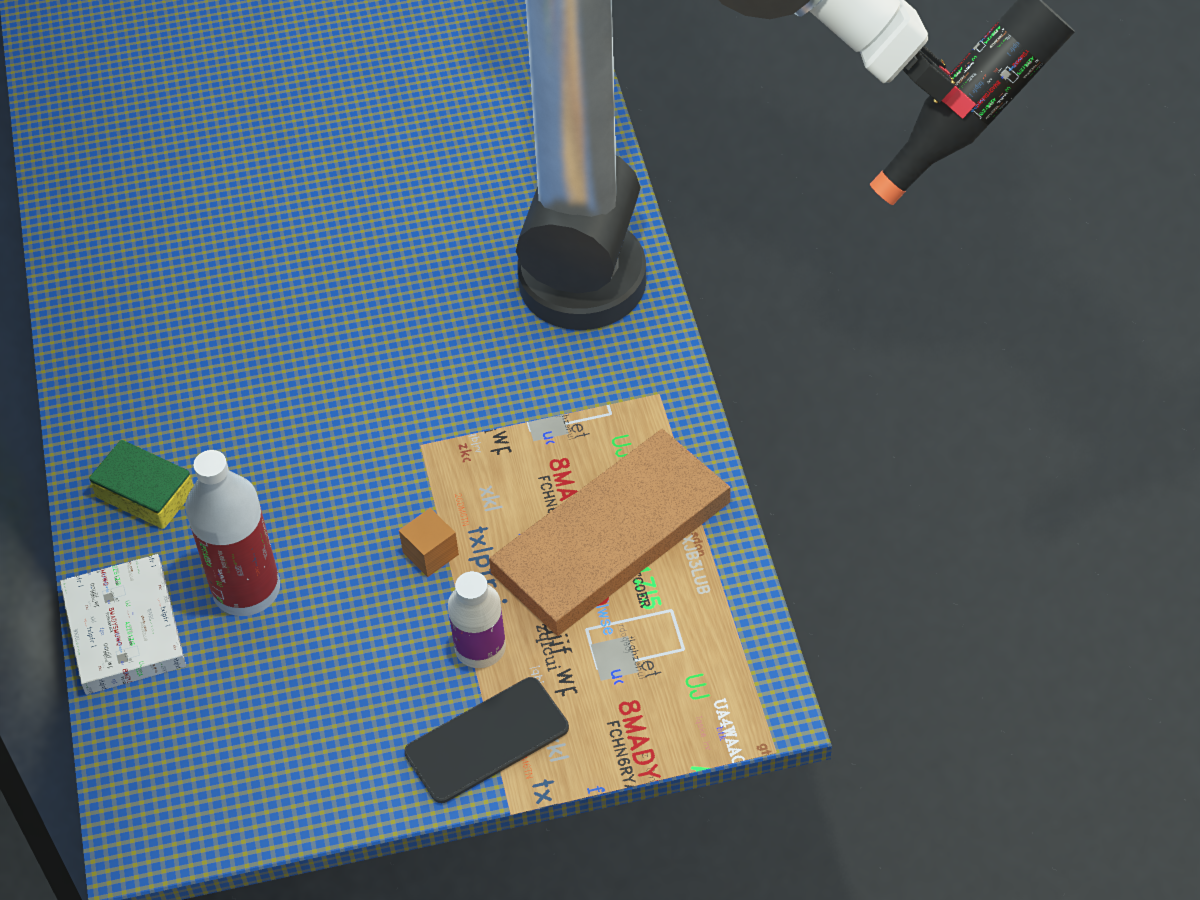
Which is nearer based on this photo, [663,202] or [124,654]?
[124,654]

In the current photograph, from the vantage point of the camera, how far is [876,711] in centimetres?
303.8

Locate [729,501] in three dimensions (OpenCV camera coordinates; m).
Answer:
(0.132, 0.052, 2.351)

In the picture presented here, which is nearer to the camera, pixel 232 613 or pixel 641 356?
pixel 232 613

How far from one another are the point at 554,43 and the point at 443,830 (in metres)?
0.747

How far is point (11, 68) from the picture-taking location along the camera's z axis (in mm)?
2762

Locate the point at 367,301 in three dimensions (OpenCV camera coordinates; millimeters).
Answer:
(-254, -162, 2529)

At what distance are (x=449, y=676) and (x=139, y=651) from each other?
0.302 m

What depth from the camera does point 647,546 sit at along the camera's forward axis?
2.291 metres

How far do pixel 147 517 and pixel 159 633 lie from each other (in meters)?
0.149

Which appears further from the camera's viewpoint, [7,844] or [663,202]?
[663,202]

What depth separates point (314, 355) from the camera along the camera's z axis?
2.487 metres

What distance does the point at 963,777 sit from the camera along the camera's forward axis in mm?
2977

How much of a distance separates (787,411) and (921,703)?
509mm

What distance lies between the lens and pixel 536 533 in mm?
2305

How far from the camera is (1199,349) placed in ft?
11.070

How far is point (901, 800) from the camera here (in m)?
2.960
